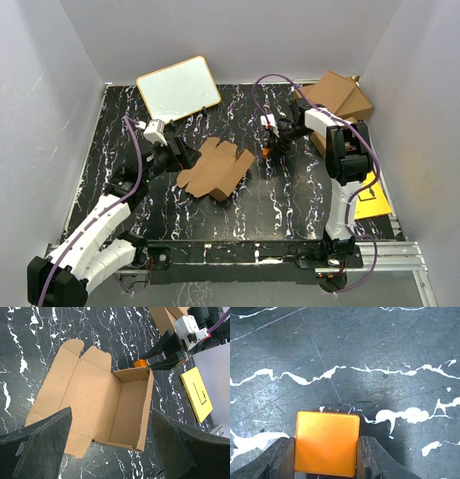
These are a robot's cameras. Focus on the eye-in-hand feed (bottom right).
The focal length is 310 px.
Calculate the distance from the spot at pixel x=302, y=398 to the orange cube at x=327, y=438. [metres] 0.039 metres
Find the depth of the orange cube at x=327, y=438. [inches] 5.5 inches
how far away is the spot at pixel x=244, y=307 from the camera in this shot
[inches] 6.9 inches
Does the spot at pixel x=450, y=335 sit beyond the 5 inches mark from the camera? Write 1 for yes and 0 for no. 1
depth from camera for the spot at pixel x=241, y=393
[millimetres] 172 millimetres
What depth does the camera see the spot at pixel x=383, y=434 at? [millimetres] 167 millimetres
